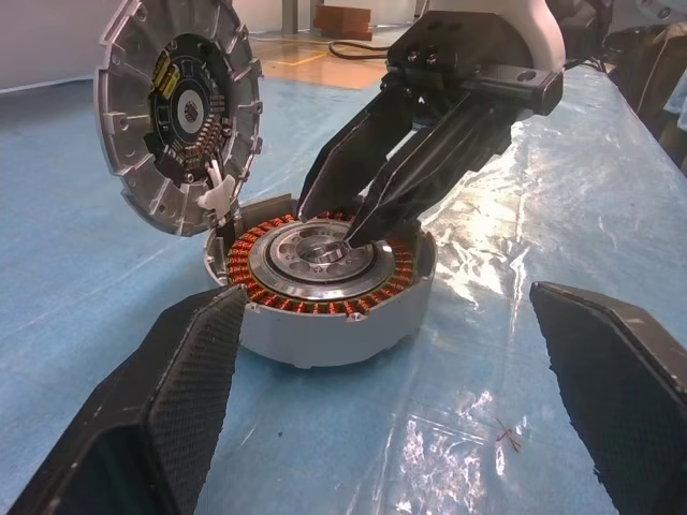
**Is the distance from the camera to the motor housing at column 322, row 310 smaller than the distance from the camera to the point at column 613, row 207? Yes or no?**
yes

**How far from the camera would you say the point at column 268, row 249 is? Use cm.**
18.0

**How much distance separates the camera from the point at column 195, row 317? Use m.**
0.077

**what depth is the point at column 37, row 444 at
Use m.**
0.140

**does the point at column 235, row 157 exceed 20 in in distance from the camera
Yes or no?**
no

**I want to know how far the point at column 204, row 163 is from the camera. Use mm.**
172

